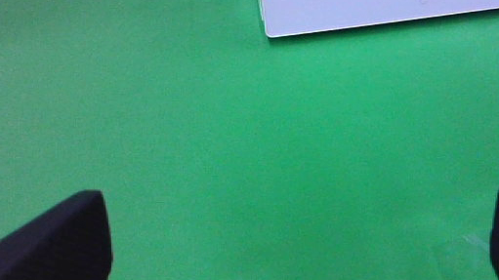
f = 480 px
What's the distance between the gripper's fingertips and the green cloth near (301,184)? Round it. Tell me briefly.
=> approx 0.30 m
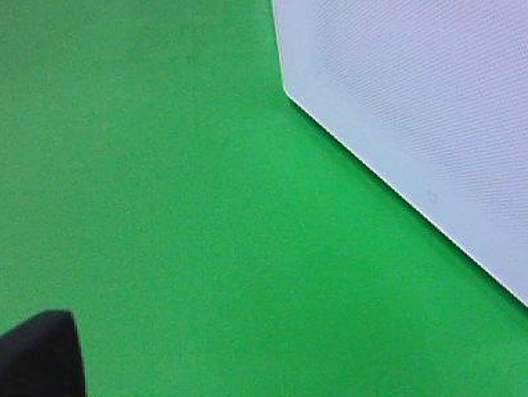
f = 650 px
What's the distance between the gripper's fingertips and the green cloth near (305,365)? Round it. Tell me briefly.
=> approx 0.28 m
